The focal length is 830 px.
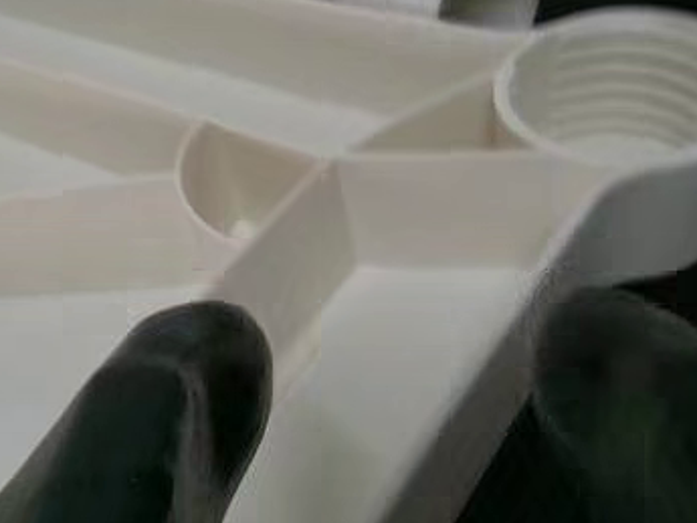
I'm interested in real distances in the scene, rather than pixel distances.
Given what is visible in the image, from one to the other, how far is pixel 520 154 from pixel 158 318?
0.273 ft

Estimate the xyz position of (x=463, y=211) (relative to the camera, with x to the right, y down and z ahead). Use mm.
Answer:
(22, -10, 160)

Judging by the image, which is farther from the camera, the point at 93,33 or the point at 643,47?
the point at 93,33

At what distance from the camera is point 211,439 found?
0.079m

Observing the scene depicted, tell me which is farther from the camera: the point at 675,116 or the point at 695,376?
the point at 675,116

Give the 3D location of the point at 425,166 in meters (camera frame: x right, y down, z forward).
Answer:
(0.015, -0.018, 0.159)

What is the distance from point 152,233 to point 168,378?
0.119m

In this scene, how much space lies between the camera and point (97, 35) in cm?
25.6

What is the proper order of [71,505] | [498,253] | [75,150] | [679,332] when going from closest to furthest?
1. [71,505]
2. [679,332]
3. [498,253]
4. [75,150]

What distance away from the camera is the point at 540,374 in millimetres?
100

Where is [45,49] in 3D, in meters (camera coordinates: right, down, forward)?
(-0.098, -0.068, 0.263)

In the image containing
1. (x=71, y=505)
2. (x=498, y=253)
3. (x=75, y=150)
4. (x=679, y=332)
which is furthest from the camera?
(x=75, y=150)

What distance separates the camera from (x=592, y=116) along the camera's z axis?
17.9 cm

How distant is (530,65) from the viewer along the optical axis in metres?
0.178

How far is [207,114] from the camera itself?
0.708 feet

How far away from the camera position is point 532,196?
0.504ft

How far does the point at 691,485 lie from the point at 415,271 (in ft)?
0.346

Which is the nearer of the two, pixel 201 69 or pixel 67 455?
pixel 67 455

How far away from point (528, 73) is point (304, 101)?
0.211 feet

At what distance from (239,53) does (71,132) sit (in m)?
0.050

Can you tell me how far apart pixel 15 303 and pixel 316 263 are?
0.077 metres

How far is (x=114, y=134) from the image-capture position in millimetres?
209

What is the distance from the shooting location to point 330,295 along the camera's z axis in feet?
0.567
